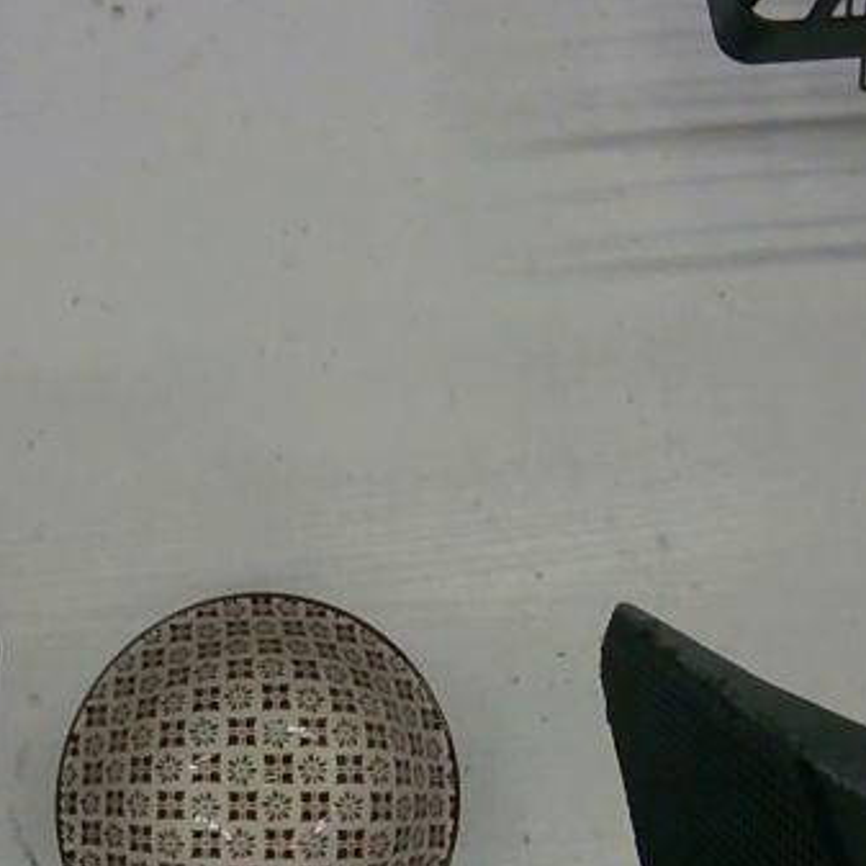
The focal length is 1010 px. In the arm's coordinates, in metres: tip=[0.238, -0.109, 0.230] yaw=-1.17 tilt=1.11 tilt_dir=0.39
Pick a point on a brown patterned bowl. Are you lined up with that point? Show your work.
Brown patterned bowl: pixel (260, 769)
Going straight down, the gripper lands at: (296, 744)
Gap right in the image ≈ -0.011 m
Gap up in the image ≈ -0.008 m
Image right, in the arm's axes = (cos(yaw), sin(yaw)) = (cos(-1.17), sin(-1.17)) = (0.390, -0.921)
Image up, in the arm's axes = (-sin(yaw), cos(yaw)) = (0.921, 0.390)
Move = gap right × image right + gap up × image up = -0.011 × (0.390, -0.921) + (-0.008) × (0.921, 0.390) = (-0.012, 0.007) m
Target = tip + move = (0.238, -0.109) + (-0.012, 0.007) = (0.226, -0.102) m
Length of the move = √((-0.012)² + 0.007²) = 0.014 m
Lined up (within 0.02 m)? 0.014 < 0.02, so yes
